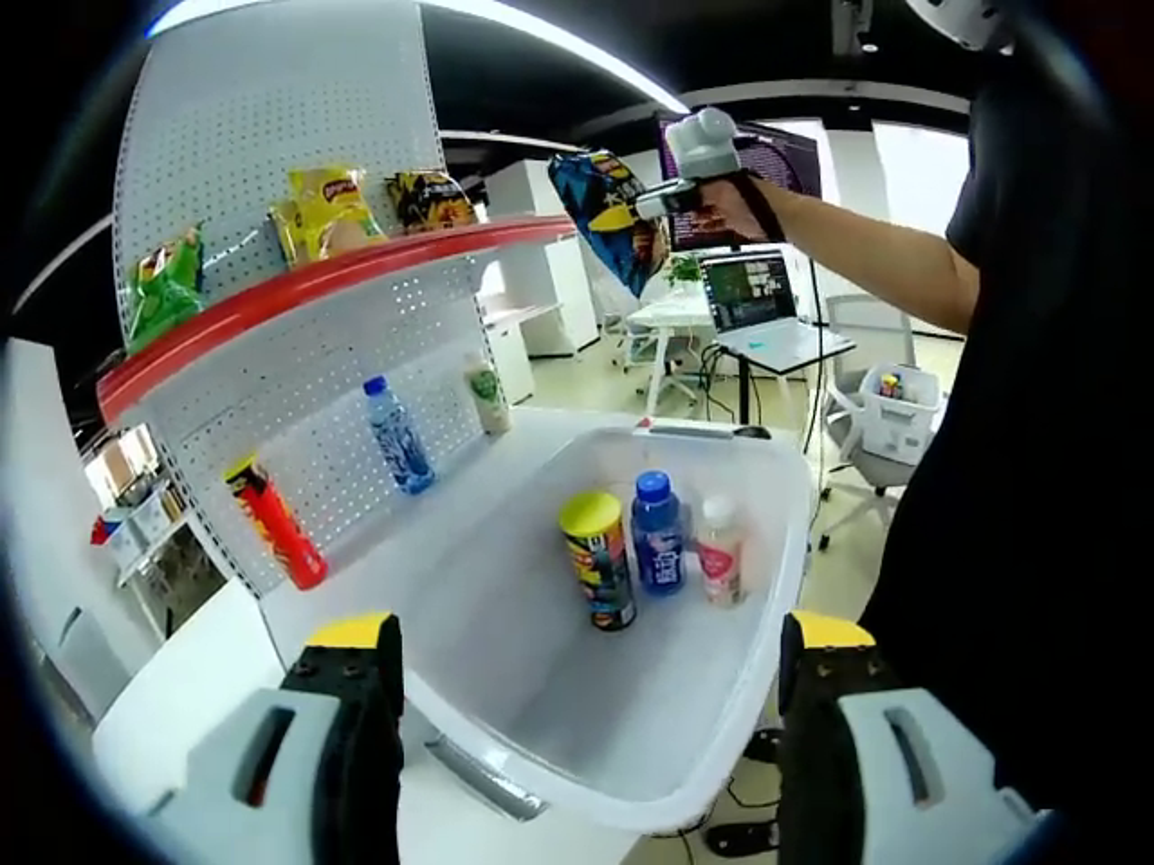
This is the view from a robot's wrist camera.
Going from the blue bottle at (x=657, y=532) to the white shopping basket at (x=541, y=667) in camera left/right, up/down and forward/back terms: 14.5 centimeters left, 19.0 centimeters down and 1.0 centimeters back.
If the robot picked up the white shopping basket at (x=541, y=667), it would carry it to the pink bottle at (x=718, y=548) by moving it to the right in the frame.
